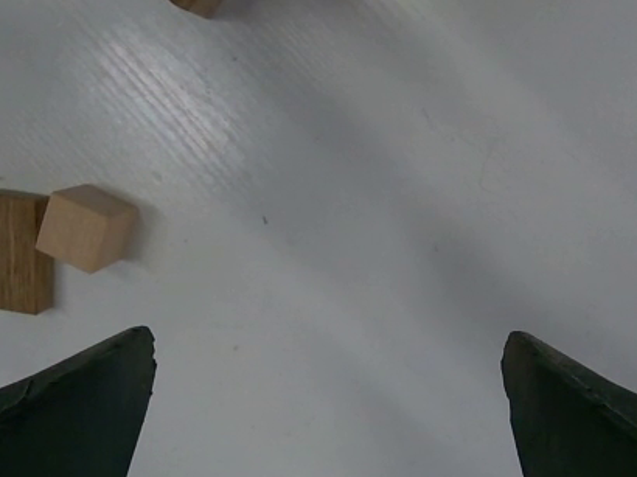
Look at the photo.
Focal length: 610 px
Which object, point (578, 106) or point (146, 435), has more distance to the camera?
point (146, 435)
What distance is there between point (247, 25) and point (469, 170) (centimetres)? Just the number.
11.9
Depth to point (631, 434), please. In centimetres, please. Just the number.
8.0
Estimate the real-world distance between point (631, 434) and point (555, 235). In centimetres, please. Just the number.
20.9
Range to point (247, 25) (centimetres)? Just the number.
28.0
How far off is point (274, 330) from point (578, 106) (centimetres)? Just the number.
17.7
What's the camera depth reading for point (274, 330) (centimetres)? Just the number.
30.8
